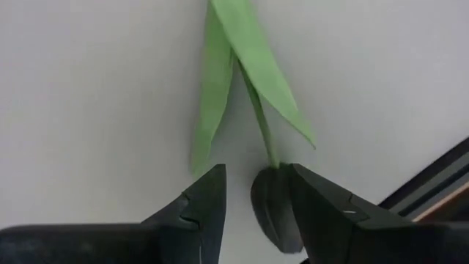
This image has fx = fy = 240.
1. How far left or right should I steer the arm to line up with the dark tulip at column 275, row 205, in centimeters? Answer in JSON. Count left as positive.
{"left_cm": -0.9}
2. how far forward must the claw go to be level with the leaves at column 217, row 81
(in centimeters) Answer in JSON.
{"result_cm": 1.4}
3. From the jaws, how far left or right is the leaves at column 217, row 81, in centimeters? Answer in JSON. Count left as positive.
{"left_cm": 1.9}
4. how far is the leaves at column 217, row 81 off the gripper line vertically in the hand cam
(in centimeters) Answer in JSON. Positive means down.
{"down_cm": -4.0}
